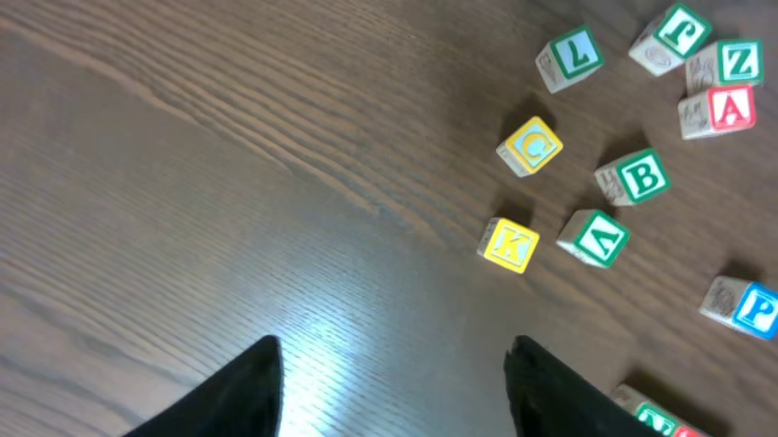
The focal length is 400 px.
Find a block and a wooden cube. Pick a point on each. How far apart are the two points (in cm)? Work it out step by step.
Block: at (568, 60), depth ≈ 26.9 cm
Wooden cube: at (633, 180), depth ≈ 26.9 cm
Offset across the image ≈ 9.4 cm
Depth offset = 26.9 - 26.9 = 0.0 cm
Distance = sqrt(offset across the image^2 + depth offset^2) = sqrt(9.4^2 + 0.0^2) = 9.4 cm
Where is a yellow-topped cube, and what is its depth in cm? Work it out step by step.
Position in the image: (508, 242)
Edge pixels: (485, 234), (532, 255)
Apparent span = sqrt((532 - 485)^2 + (255 - 234)^2) = 51 px
Physical span ≈ 3.4 cm
Distance = focal length * physical span / apparent span = 400 * 3.4 / 51 = 26.7 cm
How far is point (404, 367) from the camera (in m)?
0.306
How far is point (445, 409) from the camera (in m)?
0.305
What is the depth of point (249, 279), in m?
0.309
